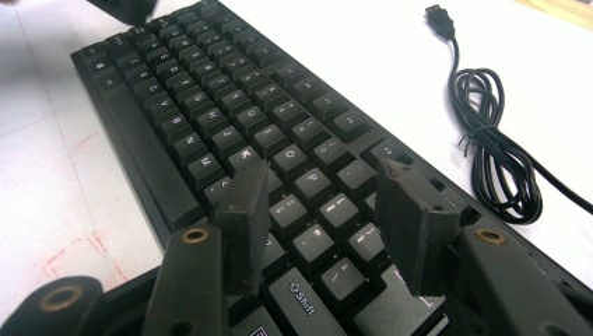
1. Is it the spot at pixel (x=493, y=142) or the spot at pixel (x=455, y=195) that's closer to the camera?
spot at pixel (x=455, y=195)
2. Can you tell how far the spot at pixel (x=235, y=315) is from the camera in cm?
11.7
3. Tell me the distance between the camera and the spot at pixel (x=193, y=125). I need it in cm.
18.1
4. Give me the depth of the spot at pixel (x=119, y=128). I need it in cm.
18.0
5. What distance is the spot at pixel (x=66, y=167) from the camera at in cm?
18.6
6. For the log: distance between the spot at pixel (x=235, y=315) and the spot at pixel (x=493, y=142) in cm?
16.0
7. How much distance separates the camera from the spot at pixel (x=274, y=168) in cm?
15.8
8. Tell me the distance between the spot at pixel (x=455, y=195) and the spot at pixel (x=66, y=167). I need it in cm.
21.9
